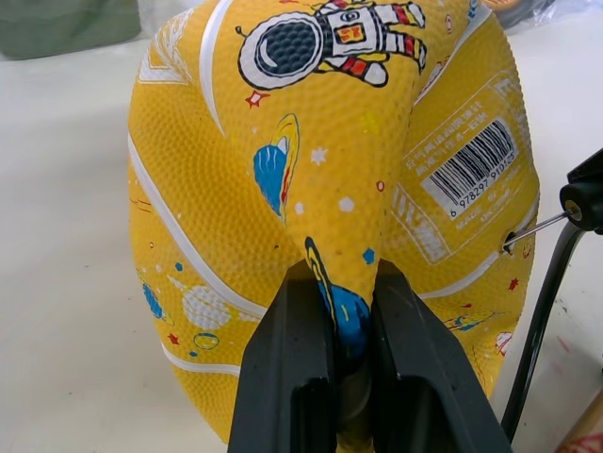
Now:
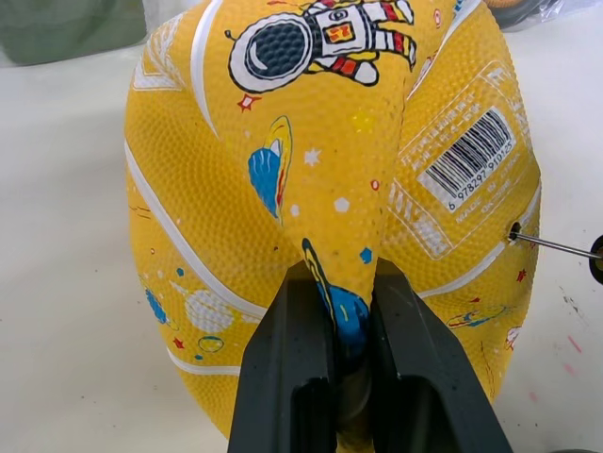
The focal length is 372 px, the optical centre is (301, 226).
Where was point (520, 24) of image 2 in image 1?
[514, 27]
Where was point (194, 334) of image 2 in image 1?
[190, 330]
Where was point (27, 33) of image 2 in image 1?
[20, 27]
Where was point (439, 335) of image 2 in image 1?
on the gripper
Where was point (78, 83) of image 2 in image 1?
[72, 79]
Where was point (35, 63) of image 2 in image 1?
[27, 58]
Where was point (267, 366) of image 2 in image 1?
on the gripper
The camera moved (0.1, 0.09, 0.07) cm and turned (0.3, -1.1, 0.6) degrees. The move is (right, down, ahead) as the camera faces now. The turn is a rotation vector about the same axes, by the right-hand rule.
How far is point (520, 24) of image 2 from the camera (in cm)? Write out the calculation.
Match in image 1: (514, 27)
Lens distortion: small
Corrected for the turn = (514, 27) rotated by (-0.3, 1.1, -0.6) degrees = (521, 25)
Parallax in x = 521 - 520 = 1 px, too small to triangulate
Estimated depth ~ 39.8 cm
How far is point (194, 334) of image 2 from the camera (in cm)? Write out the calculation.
Match in image 1: (190, 330)
Lens distortion: small
Corrected for the turn = (190, 330) rotated by (-0.3, 1.1, -0.6) degrees = (199, 333)
Parallax in x = 199 - 194 = 5 px, too small to triangulate
Estimated depth ~ 12.0 cm
